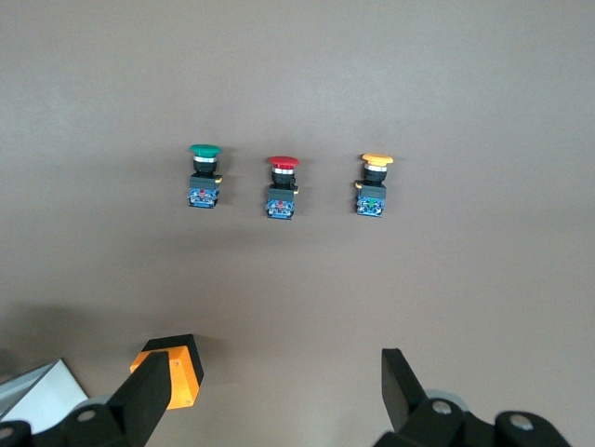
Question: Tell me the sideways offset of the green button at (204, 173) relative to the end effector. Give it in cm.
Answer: 10.8 cm to the left

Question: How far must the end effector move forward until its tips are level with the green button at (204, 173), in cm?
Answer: 30.8 cm

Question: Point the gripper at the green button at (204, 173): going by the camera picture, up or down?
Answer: Up

